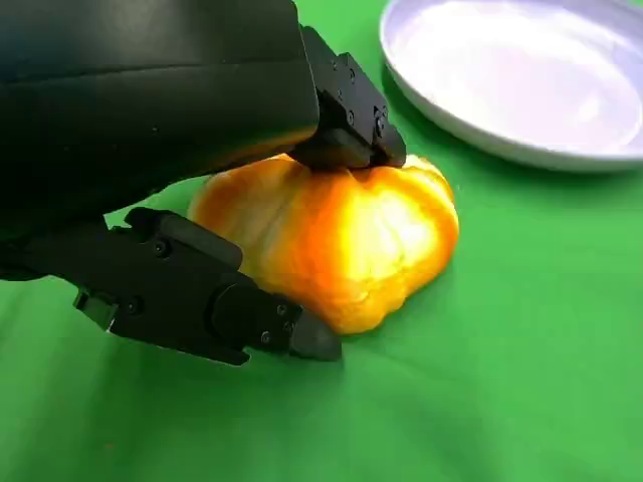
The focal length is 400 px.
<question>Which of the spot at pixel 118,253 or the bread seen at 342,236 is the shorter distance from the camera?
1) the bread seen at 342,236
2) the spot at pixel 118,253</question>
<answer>2) the spot at pixel 118,253</answer>
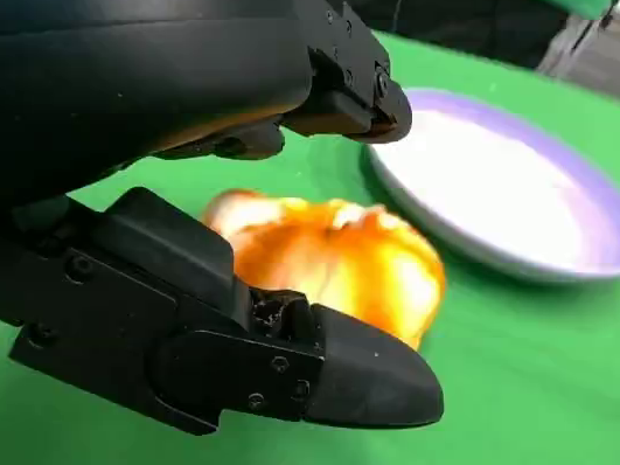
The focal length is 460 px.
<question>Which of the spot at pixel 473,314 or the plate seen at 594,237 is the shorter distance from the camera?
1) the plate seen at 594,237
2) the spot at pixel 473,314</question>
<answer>2) the spot at pixel 473,314</answer>
